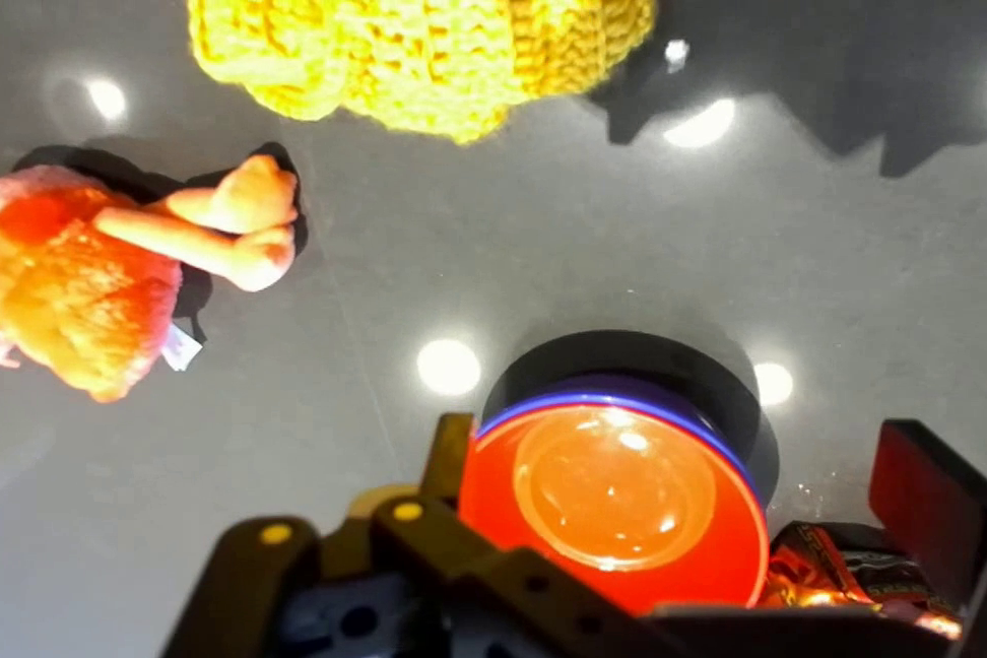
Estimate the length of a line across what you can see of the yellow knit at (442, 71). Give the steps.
Real size ≈ 14.0 cm
Endpoints: (205, 71), (608, 71)
Size in pixels = 608 − 205 = 403 px
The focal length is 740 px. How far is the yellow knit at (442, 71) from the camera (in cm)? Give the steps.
Distance from the camera = focal length × real size / size in pixels = 740 × 14.0 / 403 = 25.7 cm
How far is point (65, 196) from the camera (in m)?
0.307
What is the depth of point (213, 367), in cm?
39.1
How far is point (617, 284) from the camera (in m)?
0.314
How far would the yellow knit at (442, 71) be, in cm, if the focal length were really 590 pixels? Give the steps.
Distance from the camera = focal length × real size / size in pixels = 590 × 14.0 / 403 = 20.5 cm
